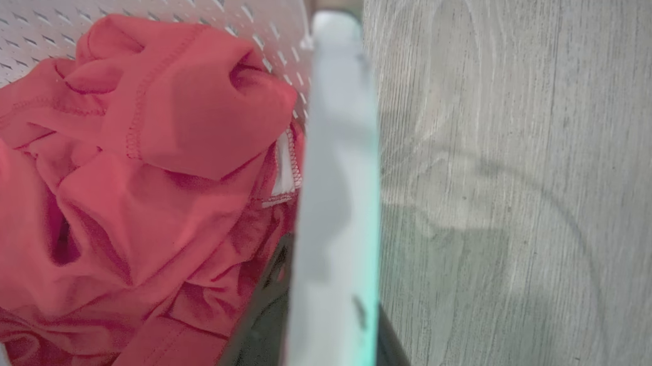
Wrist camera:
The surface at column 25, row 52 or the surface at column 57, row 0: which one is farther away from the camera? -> Of the two, the surface at column 25, row 52 and the surface at column 57, row 0, the farther is the surface at column 25, row 52.
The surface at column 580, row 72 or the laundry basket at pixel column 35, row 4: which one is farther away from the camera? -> Of the two, the surface at column 580, row 72 and the laundry basket at pixel column 35, row 4, the farther is the surface at column 580, row 72.
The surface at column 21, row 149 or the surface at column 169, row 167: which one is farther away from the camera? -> Of the two, the surface at column 21, row 149 and the surface at column 169, row 167, the farther is the surface at column 21, row 149.
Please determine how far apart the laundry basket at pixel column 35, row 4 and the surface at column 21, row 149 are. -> The actual distance between the laundry basket at pixel column 35, row 4 and the surface at column 21, row 149 is close to 0.073 m.
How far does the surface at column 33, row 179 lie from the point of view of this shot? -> The distance from the camera to the surface at column 33, row 179 is 0.149 m.
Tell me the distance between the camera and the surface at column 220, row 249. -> The z-distance from the camera to the surface at column 220, row 249 is 0.148 m.
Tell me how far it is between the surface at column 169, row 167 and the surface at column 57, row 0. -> distance from the surface at column 169, row 167 to the surface at column 57, row 0 is roughly 0.102 m
